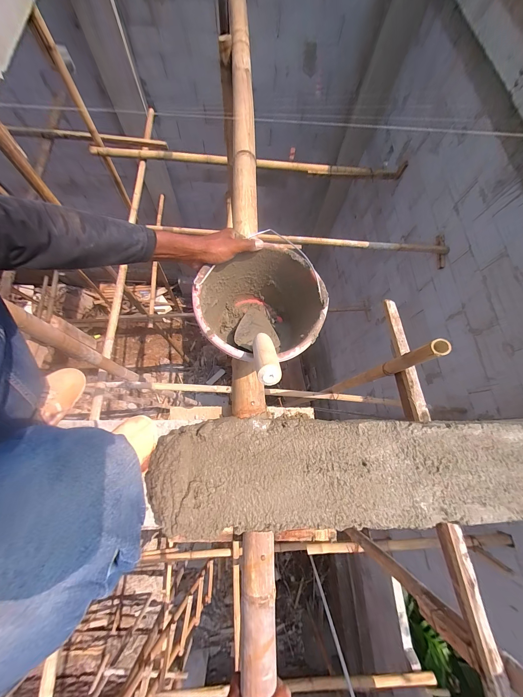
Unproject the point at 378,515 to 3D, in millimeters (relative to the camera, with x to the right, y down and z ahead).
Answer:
(227, 323, 492)

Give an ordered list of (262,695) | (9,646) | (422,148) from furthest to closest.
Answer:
(422,148) → (262,695) → (9,646)

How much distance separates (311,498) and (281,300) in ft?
1.390

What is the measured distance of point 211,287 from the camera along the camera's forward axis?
0.507 meters

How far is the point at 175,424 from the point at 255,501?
0.232 meters

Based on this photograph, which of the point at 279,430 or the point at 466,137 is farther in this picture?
the point at 466,137

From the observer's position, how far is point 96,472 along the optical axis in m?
0.178

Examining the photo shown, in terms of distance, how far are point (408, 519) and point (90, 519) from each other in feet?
1.840

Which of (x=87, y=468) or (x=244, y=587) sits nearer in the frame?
(x=87, y=468)

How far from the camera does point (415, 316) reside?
2.311 metres

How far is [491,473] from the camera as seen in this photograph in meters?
0.524

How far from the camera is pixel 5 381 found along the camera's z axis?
0.423 metres

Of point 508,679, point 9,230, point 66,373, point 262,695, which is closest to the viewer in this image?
point 9,230

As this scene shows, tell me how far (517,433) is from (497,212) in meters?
1.660

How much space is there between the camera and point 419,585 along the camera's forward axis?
3.512 ft

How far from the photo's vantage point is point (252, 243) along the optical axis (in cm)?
47.9

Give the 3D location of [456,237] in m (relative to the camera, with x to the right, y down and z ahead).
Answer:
(1.410, -0.801, 1.841)

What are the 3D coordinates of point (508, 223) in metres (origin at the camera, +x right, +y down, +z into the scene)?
(1.452, -0.734, 1.495)

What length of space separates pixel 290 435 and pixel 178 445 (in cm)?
22.5

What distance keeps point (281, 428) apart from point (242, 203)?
0.611 meters

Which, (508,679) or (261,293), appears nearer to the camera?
(261,293)

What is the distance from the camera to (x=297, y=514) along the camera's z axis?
19.21 inches

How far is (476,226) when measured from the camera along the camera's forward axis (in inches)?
66.54
